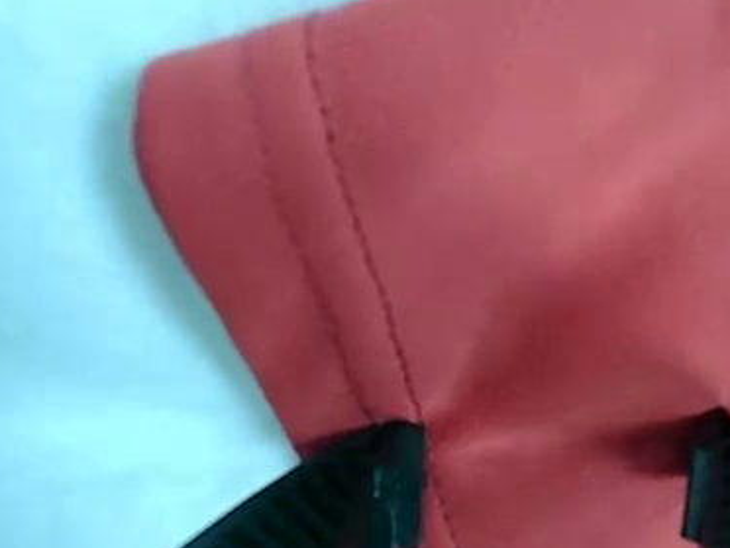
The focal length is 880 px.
- the surface at x=546, y=458 ↔ the surface at x=499, y=30 distance: 6 centimetres
- the red shirt at x=652, y=191 ↔ the surface at x=403, y=146 distance: 3 centimetres
- the surface at x=538, y=91 ↔ the surface at x=454, y=340 distance: 3 centimetres
- the surface at x=112, y=305 ↔ the surface at x=14, y=69 distance: 4 centimetres
- the red shirt at x=652, y=191 depth value: 10 centimetres
- distance from camera to the surface at x=538, y=91: 10 centimetres
